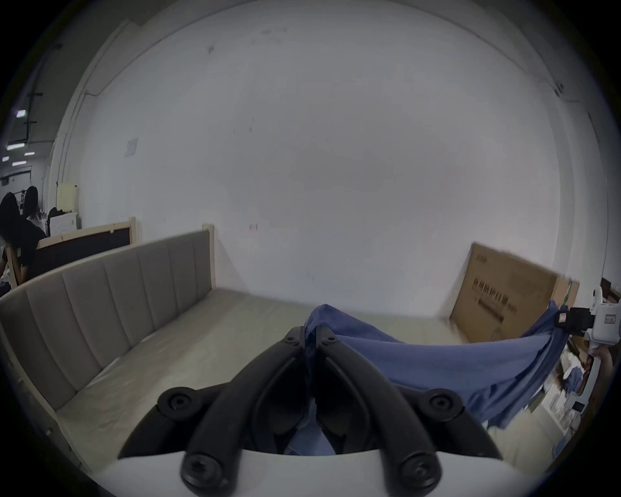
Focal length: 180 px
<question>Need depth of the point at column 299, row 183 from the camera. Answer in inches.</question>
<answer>34.3</answer>
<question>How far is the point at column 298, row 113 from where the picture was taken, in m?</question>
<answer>0.792</answer>
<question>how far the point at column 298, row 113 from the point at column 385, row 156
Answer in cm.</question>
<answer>50.4</answer>
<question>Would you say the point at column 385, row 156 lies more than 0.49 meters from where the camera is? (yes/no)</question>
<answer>Yes</answer>
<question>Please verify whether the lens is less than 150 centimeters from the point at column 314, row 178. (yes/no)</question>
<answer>Yes</answer>
